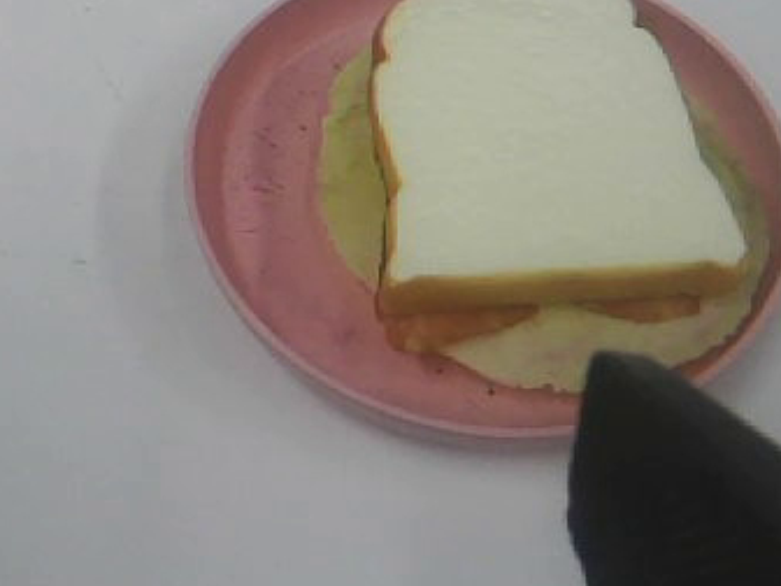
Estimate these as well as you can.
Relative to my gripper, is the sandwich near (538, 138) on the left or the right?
Right
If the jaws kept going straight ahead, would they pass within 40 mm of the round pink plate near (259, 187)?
No
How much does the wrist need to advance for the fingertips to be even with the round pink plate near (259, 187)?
Approx. 29.2 cm
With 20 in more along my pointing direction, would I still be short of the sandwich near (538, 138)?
No
